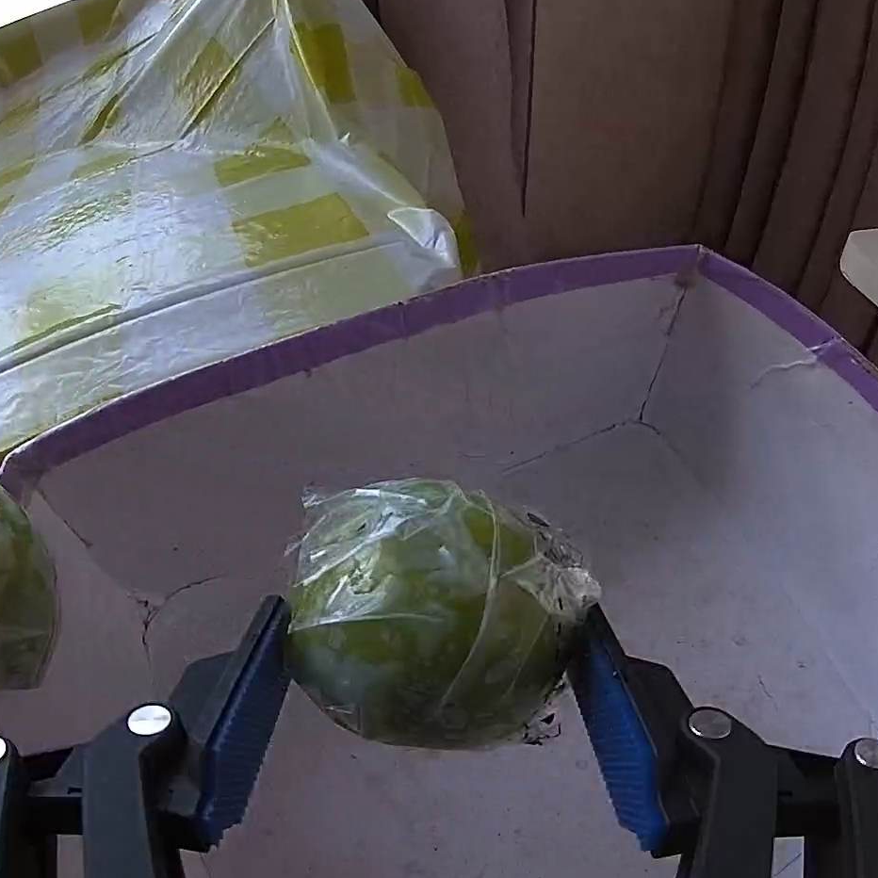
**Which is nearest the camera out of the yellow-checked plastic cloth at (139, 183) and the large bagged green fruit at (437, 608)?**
the large bagged green fruit

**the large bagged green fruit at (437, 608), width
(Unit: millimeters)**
53 mm

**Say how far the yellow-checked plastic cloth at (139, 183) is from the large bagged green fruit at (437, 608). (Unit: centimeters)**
36 cm

